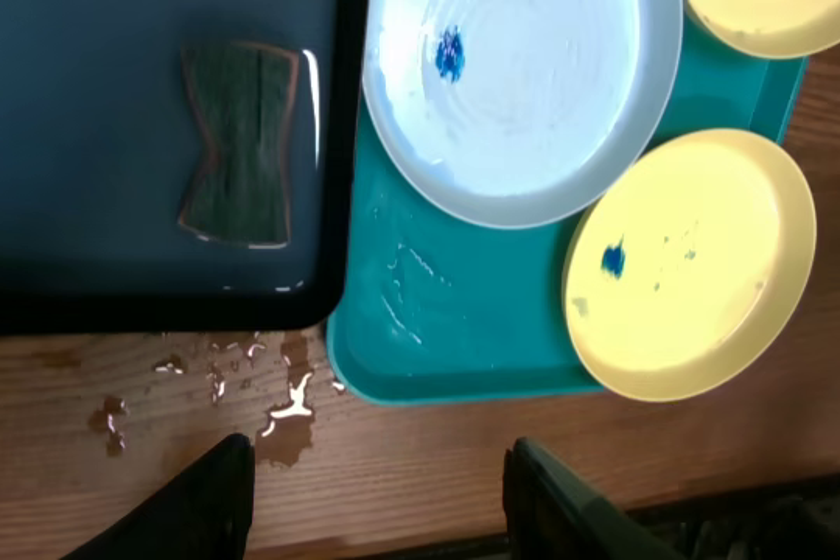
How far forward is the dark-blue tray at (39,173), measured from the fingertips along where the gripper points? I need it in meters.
0.157

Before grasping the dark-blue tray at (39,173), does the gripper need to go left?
Yes.

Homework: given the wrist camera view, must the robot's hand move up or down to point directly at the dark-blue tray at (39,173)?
up

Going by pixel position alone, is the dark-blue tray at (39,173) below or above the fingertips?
Above.

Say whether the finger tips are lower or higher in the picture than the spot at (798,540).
Higher.

